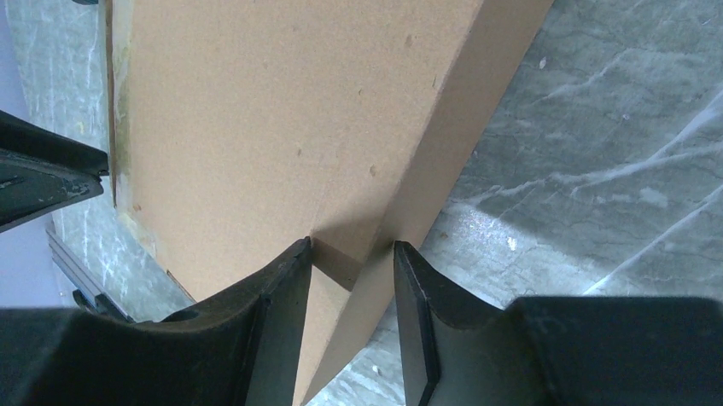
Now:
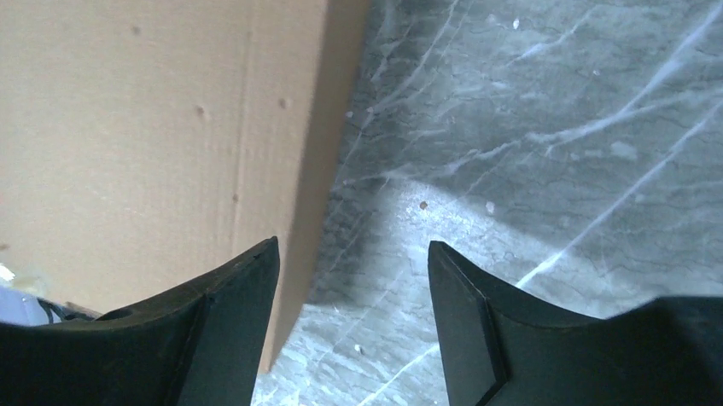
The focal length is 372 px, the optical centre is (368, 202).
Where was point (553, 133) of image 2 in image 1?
[579, 174]
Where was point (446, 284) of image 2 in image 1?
on the gripper
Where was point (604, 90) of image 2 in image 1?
[634, 135]
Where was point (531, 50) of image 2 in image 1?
[558, 91]
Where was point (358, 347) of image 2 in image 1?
[375, 368]
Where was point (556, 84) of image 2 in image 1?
[583, 125]
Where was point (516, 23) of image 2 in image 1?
[542, 63]
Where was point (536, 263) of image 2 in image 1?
hidden
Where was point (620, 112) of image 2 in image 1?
[651, 158]
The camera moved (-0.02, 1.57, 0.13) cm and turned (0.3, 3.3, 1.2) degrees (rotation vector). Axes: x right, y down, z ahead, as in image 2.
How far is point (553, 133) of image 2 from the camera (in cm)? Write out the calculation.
In image 1: (579, 174)
Lens distortion: small
Without the rotation = (579, 174) rotated by (-0.3, -3.3, -1.2) degrees = (551, 173)
Parallax in y = 173 - 133 = 40 px
Pixels from centre = 173 - 202 = -29 px
Depth = (focal length * move down - pixels from centre * move ahead) / parallax = (372 * 1.57 - (-29) * 0.13) / 40 = (584.04 - (-3.77)) / 40 = 587.81 / 40 = 14.7 cm
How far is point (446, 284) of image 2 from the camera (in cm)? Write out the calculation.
In image 1: it moves with the camera, so can't triangulate
Depth ≈ 11.4 cm
